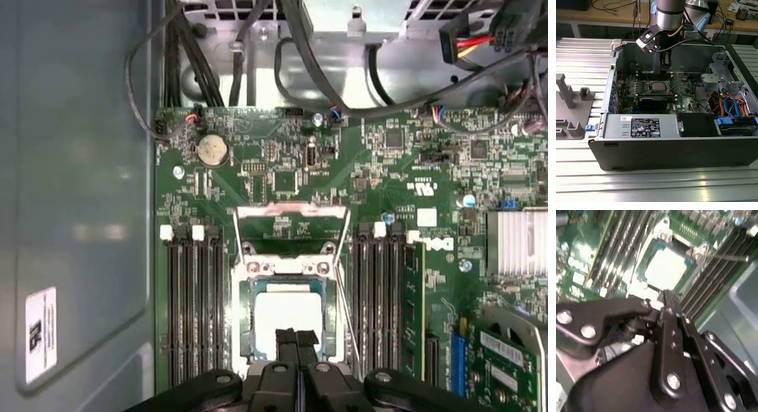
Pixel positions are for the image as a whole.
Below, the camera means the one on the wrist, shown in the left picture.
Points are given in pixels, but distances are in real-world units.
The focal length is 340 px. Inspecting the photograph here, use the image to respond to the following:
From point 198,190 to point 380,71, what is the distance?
0.15m

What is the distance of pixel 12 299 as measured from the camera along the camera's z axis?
10.9 cm

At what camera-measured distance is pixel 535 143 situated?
0.23 m

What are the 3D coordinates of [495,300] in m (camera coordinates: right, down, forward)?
(0.151, 0.064, 0.230)

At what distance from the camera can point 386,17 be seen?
152mm

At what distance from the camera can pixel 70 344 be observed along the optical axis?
0.14 metres

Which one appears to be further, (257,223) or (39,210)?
(257,223)

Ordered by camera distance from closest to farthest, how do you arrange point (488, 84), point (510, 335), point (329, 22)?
point (329, 22) < point (510, 335) < point (488, 84)

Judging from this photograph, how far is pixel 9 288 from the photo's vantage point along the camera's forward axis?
4.24 inches

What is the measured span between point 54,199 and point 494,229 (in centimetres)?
24.8

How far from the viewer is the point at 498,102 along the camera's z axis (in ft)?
0.75

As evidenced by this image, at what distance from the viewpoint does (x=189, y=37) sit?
238 millimetres

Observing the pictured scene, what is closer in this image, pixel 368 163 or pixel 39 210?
pixel 39 210

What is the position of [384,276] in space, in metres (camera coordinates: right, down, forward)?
(0.073, 0.047, 0.227)

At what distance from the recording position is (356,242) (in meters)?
0.23

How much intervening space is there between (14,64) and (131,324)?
0.15 m

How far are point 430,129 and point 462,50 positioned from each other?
0.05 metres

